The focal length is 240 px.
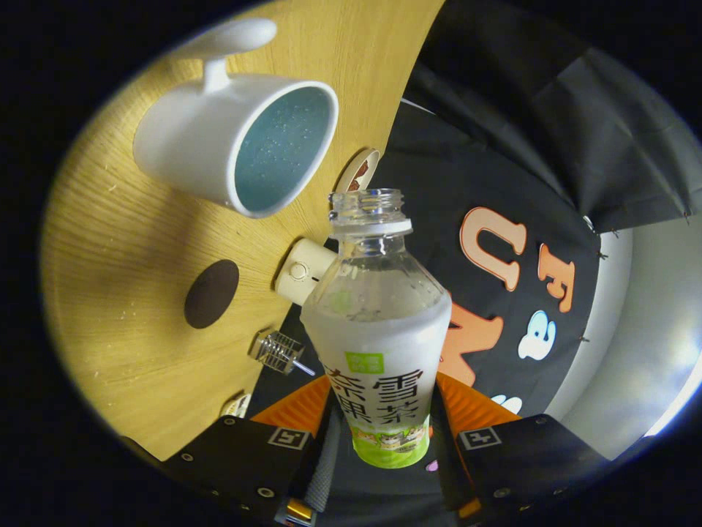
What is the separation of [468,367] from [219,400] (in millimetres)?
730

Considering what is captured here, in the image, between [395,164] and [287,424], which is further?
[395,164]

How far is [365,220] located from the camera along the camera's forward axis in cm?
8.3

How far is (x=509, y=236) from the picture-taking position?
0.768 m

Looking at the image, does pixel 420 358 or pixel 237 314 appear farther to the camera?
pixel 237 314

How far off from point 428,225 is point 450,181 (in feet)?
0.772

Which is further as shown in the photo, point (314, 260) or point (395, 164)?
point (395, 164)

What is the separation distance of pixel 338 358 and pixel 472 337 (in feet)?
2.456

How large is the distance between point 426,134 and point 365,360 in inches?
39.63

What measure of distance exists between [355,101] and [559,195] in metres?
1.241

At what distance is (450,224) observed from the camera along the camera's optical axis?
2.440 ft

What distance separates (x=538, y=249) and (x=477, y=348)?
55.3 cm

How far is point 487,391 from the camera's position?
0.645m

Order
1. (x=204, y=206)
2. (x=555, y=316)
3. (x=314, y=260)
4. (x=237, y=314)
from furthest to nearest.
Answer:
(x=555, y=316) → (x=314, y=260) → (x=237, y=314) → (x=204, y=206)

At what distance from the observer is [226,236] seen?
0.233 metres

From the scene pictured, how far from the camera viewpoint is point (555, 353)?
28.20 inches

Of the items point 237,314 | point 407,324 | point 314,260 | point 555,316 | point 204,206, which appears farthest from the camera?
point 555,316

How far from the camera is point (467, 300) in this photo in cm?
69.4

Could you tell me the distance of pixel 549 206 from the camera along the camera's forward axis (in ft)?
2.752

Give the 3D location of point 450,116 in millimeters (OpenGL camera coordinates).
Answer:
(387, 727, -772)

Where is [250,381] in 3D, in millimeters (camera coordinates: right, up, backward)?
(-288, -356, -536)

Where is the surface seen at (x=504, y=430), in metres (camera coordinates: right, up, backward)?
(0.053, -0.071, -0.053)

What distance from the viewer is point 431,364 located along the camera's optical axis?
0.086 metres
